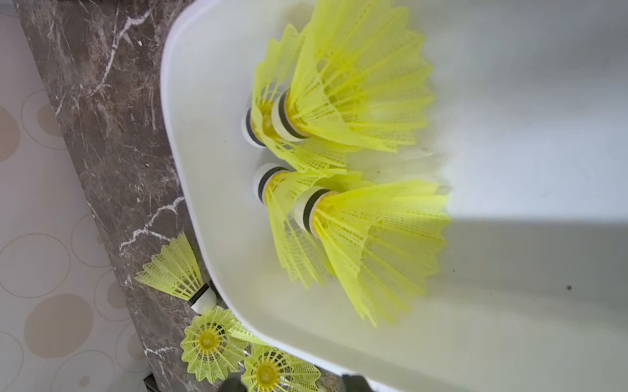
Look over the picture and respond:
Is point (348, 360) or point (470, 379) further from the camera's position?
point (348, 360)

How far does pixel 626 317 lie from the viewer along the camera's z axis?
0.133 meters

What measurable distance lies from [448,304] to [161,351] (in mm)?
527

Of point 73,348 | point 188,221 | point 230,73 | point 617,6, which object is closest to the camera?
point 617,6

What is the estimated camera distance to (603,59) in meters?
0.118

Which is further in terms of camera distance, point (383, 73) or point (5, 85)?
point (5, 85)

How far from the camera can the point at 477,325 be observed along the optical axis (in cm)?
15.3

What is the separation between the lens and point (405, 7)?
5.79 inches

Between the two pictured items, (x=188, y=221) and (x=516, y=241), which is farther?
(x=188, y=221)

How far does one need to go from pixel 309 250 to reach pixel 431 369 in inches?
3.24

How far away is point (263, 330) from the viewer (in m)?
0.185

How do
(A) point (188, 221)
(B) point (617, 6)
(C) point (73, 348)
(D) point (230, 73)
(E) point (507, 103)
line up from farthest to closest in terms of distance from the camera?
(C) point (73, 348) → (A) point (188, 221) → (D) point (230, 73) → (E) point (507, 103) → (B) point (617, 6)

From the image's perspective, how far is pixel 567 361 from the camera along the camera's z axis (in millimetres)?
130

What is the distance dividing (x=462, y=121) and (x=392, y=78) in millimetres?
36

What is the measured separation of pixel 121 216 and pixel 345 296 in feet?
1.348

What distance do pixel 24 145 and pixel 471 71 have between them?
27.77 inches

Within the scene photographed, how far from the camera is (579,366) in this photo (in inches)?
4.98

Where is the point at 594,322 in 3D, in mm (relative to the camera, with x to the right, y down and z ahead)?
(113, 48, 140)

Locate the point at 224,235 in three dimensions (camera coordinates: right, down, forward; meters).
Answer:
(-0.056, 0.023, 0.202)

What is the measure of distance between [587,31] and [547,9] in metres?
0.014

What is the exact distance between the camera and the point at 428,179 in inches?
6.59

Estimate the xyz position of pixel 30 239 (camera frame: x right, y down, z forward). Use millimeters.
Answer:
(-498, 71, 549)

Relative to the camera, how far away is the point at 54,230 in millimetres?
575
